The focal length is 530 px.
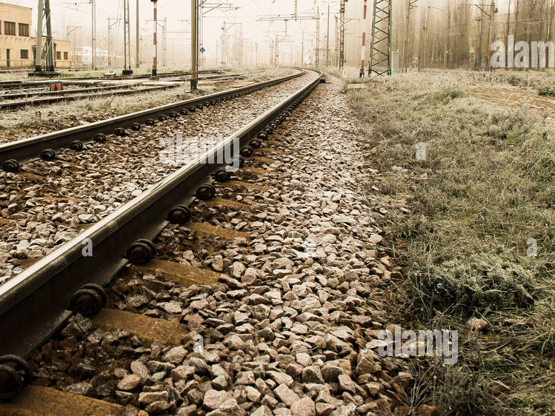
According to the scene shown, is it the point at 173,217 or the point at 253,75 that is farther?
the point at 253,75

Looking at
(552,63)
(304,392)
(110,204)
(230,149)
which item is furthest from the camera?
(552,63)

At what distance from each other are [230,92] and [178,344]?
13125mm

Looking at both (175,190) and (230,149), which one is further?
(230,149)

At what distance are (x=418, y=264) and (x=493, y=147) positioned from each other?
4006 mm

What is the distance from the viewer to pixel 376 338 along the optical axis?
8.19 feet

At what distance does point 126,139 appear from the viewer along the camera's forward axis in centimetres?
707

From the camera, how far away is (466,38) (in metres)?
66.0

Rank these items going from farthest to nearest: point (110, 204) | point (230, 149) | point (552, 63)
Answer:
point (552, 63)
point (230, 149)
point (110, 204)

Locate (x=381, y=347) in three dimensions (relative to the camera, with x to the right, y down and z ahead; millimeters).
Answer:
(431, 594, 2405)

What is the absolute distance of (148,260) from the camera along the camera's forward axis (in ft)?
9.77

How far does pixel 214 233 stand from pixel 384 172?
297 centimetres

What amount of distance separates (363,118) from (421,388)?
9.62 meters

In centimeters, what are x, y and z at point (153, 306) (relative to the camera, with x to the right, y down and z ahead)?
(-60, 48, 254)

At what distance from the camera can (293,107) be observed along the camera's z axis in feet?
40.1

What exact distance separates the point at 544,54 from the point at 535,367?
185 feet

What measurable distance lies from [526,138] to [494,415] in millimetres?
5450

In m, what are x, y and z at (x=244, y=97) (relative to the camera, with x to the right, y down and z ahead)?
(-0.99, -3.20, 15.35)

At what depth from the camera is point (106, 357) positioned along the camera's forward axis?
82.0 inches

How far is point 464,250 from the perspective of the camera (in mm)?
3373

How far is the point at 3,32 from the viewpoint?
52.0 m

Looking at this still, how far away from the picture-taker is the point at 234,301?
2708 mm

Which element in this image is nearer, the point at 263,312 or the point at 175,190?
the point at 263,312
